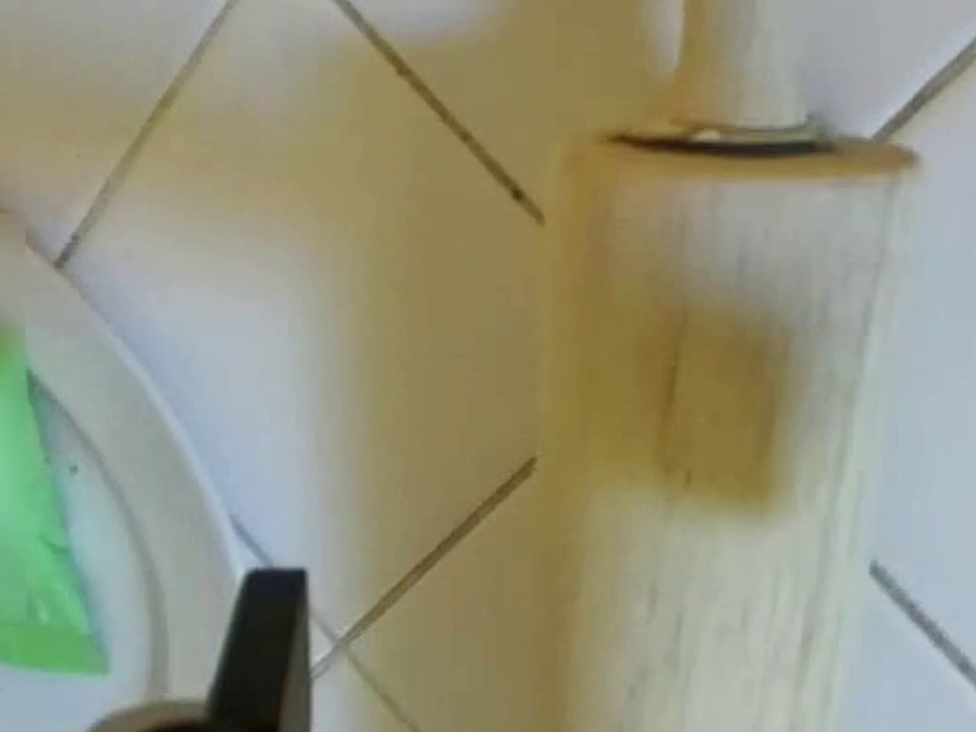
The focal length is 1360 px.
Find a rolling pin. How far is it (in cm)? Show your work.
Pixel: (725, 220)
Edges: (545, 330), (883, 367)
Size in the image = sqrt((883 - 545)^2 + (367 - 330)^2) = 340 px
Real size ≈ 5.9 cm
Depth = focal length * real size / size in the image = 1360 * 5.9 / 340 = 23.6 cm
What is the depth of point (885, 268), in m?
0.23
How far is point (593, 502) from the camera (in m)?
0.25
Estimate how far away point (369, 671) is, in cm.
32.1
